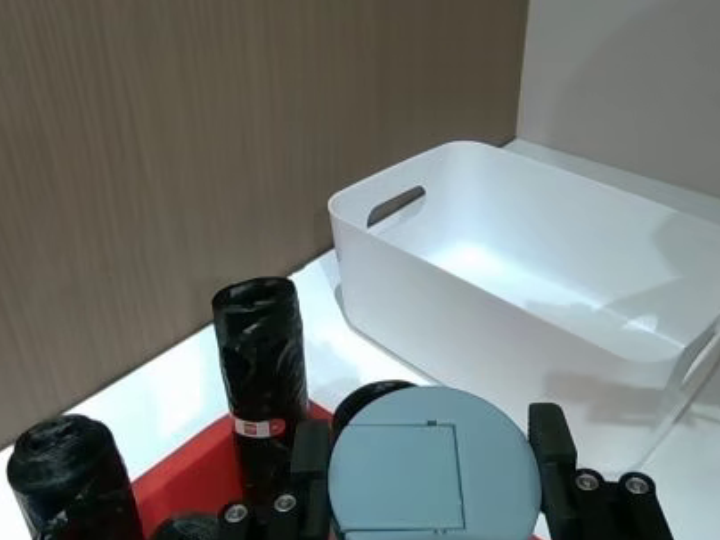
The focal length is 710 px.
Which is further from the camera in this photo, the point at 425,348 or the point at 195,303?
the point at 195,303

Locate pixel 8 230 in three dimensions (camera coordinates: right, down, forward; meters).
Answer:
(-0.224, -0.026, 0.459)

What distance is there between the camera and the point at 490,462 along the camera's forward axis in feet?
0.55

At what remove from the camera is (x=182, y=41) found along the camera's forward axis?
501 mm

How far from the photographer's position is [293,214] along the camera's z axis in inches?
26.14

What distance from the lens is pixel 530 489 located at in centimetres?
16.4

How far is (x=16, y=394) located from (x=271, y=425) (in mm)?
223

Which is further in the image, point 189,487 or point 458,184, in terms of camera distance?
point 458,184

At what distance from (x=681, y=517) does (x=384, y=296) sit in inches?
10.05

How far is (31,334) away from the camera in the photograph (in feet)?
1.65

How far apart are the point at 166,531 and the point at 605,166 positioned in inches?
29.90

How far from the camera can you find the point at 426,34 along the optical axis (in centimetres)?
71.5

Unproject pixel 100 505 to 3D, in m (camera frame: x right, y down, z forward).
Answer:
(-0.108, 0.098, 0.310)

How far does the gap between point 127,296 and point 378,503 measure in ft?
1.41

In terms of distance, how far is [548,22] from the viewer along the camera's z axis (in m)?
0.84

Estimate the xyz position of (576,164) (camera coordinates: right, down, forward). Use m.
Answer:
(0.280, -0.136, 0.886)

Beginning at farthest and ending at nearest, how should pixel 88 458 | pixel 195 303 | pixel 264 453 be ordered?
pixel 195 303
pixel 264 453
pixel 88 458

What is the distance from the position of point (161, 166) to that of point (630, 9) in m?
0.56

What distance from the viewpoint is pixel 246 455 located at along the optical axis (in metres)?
0.41

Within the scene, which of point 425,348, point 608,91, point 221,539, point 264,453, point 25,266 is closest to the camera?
point 221,539

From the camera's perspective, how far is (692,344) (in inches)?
16.43

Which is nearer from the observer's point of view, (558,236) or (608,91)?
(558,236)

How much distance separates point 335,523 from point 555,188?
19.69 inches
